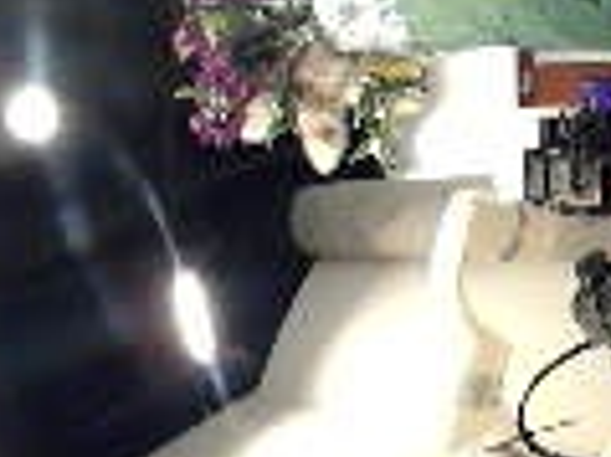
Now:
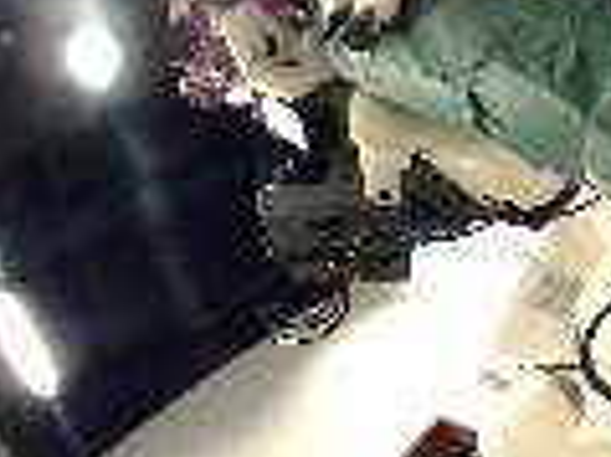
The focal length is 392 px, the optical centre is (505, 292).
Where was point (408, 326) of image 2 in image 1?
[333, 418]
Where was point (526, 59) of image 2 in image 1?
moved
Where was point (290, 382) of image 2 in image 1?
out of view
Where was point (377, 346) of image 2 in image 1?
[303, 439]
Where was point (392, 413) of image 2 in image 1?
out of view
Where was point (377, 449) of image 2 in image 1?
out of view
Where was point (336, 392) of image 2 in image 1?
out of view
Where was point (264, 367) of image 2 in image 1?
out of view
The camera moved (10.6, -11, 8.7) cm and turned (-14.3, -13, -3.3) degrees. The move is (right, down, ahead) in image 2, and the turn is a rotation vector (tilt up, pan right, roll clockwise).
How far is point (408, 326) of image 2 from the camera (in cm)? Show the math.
Match in image 1: (333, 418)
Lens distortion: too large to triangulate
Estimated depth: about 305.6 cm
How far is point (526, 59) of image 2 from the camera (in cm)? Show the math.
Match in image 1: it moved, so can't triangulate
Estimated depth: about 10.0 cm
